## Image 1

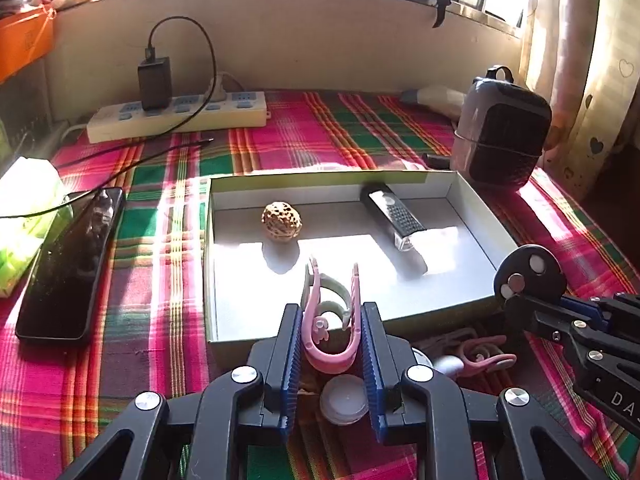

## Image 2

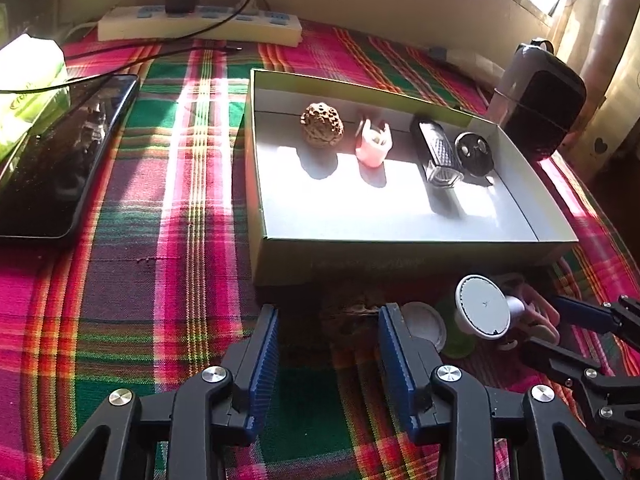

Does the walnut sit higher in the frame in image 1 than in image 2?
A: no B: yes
A
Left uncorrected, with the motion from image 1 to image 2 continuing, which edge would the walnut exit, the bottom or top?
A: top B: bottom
A
